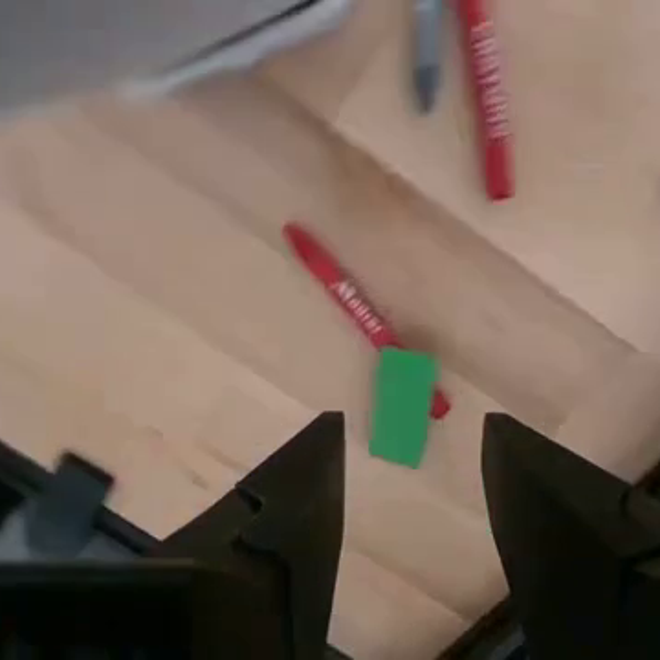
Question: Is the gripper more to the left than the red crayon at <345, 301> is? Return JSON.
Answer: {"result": false}

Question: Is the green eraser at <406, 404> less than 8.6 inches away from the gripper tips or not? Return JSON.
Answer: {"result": true}

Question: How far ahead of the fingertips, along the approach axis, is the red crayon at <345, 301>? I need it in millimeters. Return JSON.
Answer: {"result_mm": 99}

